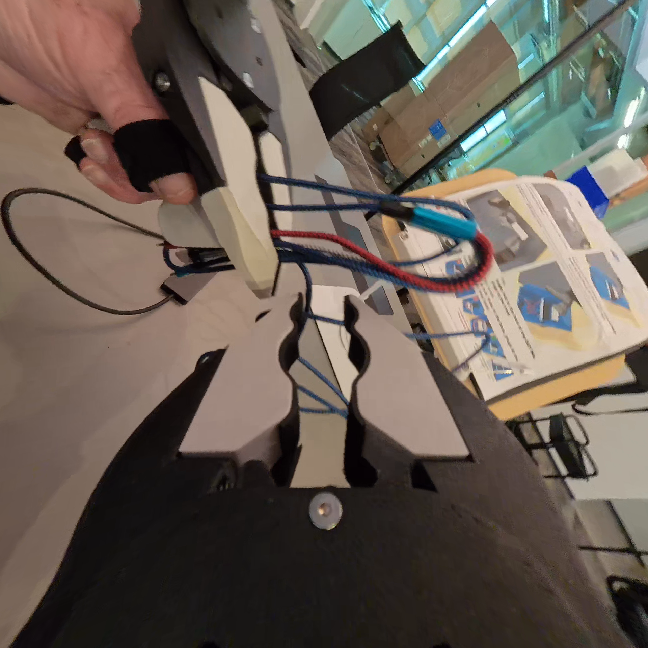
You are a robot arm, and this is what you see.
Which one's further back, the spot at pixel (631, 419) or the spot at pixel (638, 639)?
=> The spot at pixel (631, 419).
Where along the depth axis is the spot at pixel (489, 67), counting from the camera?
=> Roughly 2.80m.
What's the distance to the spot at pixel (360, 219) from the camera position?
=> Roughly 0.77m.
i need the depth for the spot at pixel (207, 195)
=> Roughly 0.12m.
